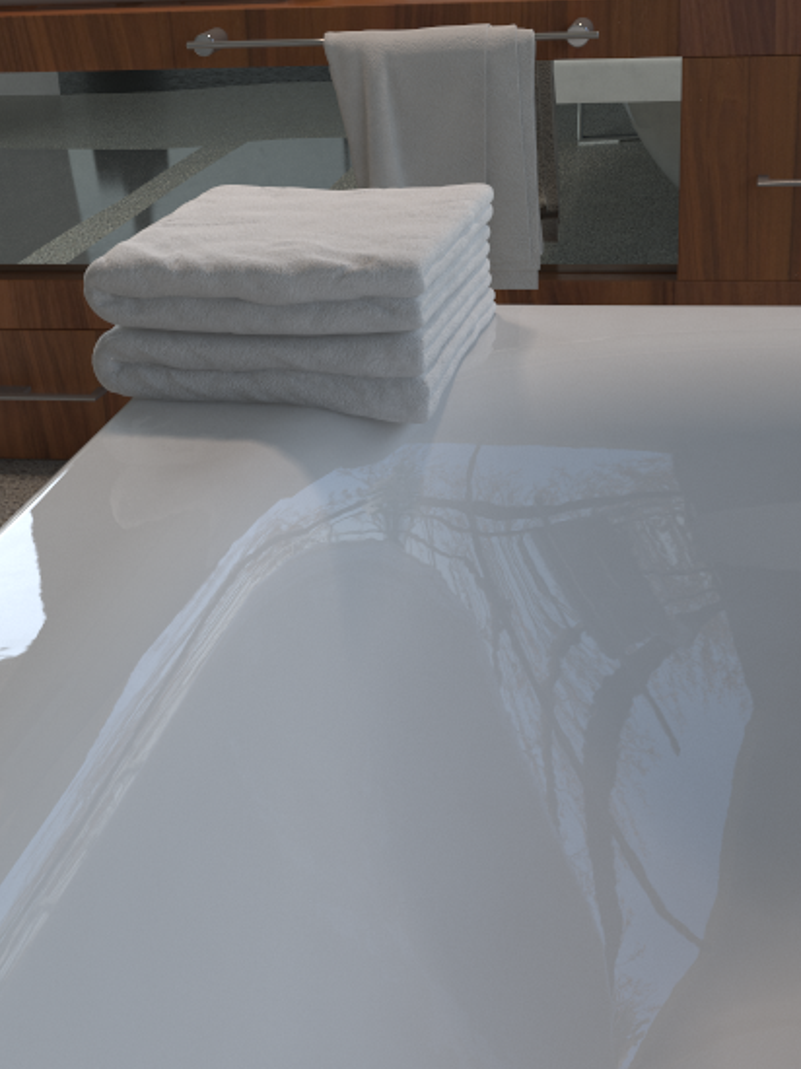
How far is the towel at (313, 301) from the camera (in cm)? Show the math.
Opposite edges: (88, 304), (492, 299)
True size ≈ 37.2 cm
Apparent size = sqrt((492 - 88)^2 + (304 - 299)^2) = 404 px
Focal length ≈ 1720 px
Distance = focal length * true size / apparent size = 1720 * 37.2 / 404 = 158.4 cm
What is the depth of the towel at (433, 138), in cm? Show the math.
Opposite edges: (499, 26), (499, 289)
True size ≈ 37.3 cm
Apparent size = 289 - 26 = 263 px
Distance = focal length * true size / apparent size = 1720 * 37.3 / 263 = 243.9 cm
